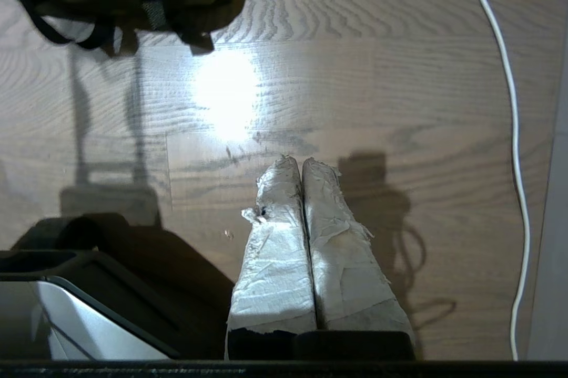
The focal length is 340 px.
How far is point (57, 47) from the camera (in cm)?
52.0
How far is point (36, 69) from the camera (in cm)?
52.8
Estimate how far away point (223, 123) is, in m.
0.54
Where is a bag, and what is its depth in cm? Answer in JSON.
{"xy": [190, 17], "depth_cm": 50.8}
